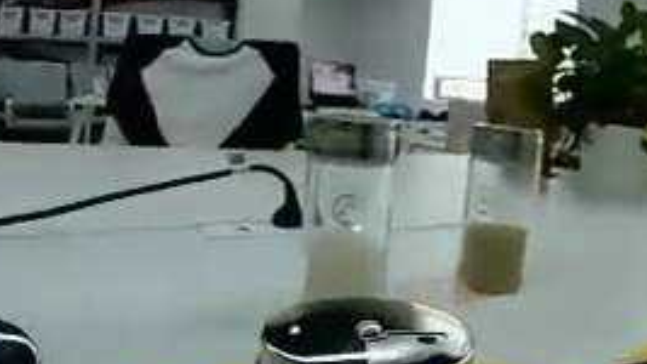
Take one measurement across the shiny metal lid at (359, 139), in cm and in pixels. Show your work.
True size ≈ 5.1 cm
Endpoints: (306, 137), (396, 142)
Size in the image = √((396 - 306)² + (142 - 137)²) = 90 px
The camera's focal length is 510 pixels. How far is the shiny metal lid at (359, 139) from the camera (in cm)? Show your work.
Depth = focal length · true size / size in the image = 510 · 5.1 / 90 = 28.9 cm
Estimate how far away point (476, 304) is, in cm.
33.9
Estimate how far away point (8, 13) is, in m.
3.900
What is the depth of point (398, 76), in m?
4.824
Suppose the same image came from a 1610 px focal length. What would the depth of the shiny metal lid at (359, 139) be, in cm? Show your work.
Depth = focal length · true size / size in the image = 1610 · 5.1 / 90 = 91.2 cm
